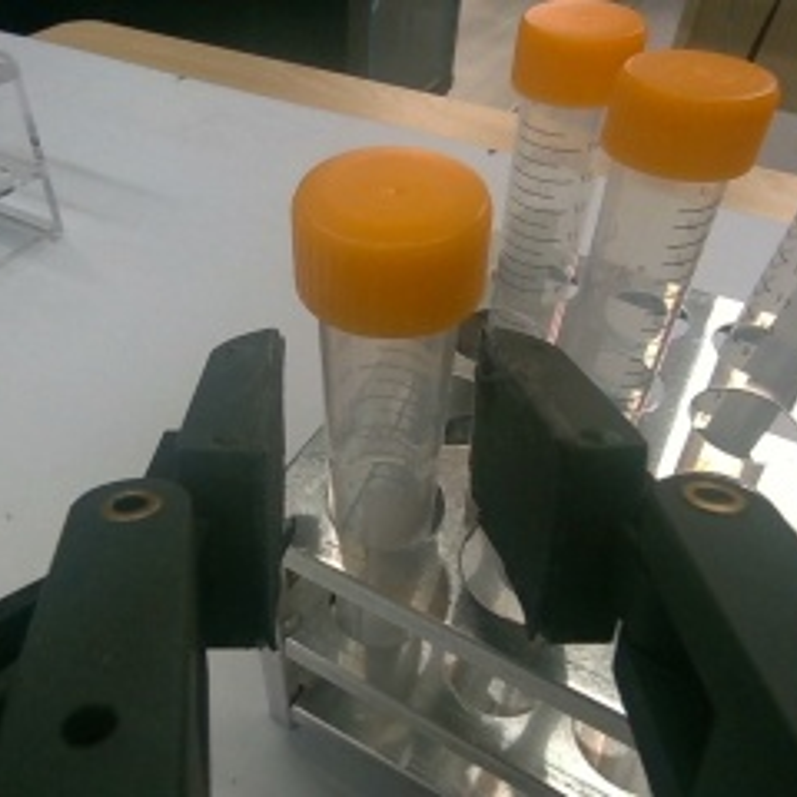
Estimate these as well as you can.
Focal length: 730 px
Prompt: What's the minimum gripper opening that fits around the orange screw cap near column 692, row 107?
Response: roughly 2.0 centimetres

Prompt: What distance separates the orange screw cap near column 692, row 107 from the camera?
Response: roughly 9.4 centimetres

